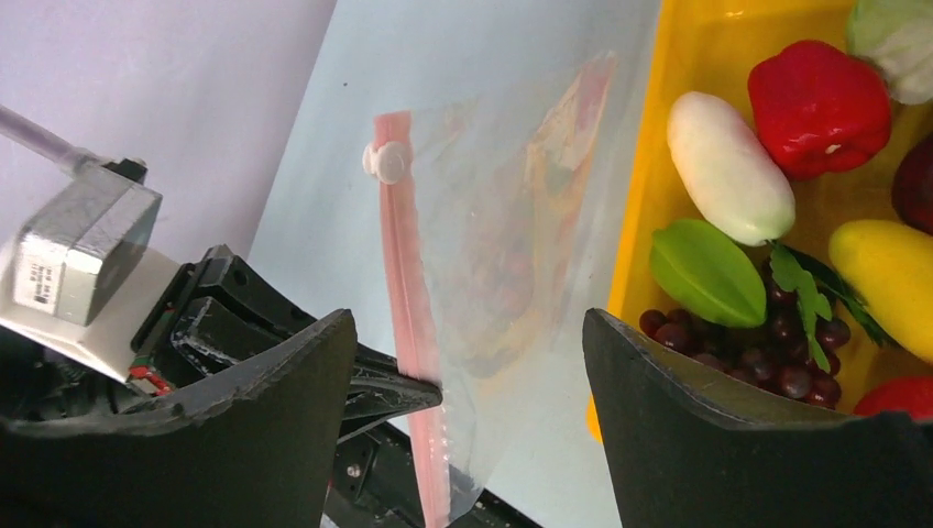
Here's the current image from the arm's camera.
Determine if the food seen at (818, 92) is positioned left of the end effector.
Nope

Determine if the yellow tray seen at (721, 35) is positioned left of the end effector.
Nope

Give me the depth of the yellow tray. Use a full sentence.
In this image, the depth of the yellow tray is roughly 39.6 cm.

